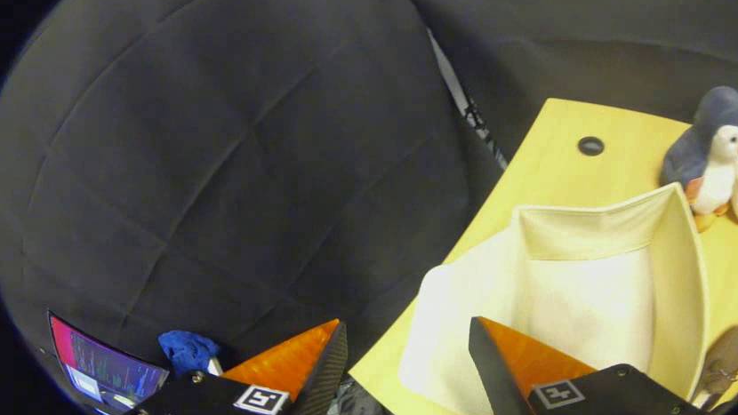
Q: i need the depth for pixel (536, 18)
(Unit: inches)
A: ~17.4 in
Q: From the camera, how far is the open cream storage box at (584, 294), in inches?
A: ~12.0 in
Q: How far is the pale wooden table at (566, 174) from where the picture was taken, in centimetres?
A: ~45.0 cm
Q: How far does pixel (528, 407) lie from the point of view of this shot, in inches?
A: ~2.3 in
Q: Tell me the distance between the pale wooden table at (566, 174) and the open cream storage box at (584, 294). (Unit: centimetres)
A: ~26.8 cm
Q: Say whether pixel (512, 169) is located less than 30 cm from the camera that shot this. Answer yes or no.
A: No
